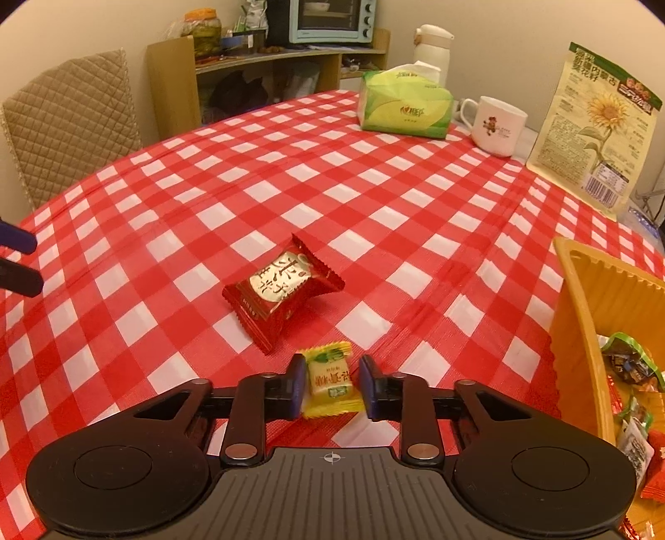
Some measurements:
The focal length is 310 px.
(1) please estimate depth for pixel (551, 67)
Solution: Approx. 66.9 cm.
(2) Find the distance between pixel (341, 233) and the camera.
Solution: Approx. 25.6 cm.
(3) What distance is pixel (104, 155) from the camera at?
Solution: Approx. 71.1 cm.
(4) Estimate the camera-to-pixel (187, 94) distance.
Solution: Approx. 69.1 cm.
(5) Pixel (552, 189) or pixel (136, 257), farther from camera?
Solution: Pixel (552, 189).
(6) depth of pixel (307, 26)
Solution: Approx. 83.9 cm.
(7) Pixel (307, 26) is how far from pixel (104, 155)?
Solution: Approx. 83.2 cm.
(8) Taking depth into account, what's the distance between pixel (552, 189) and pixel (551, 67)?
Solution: Approx. 80.6 cm.
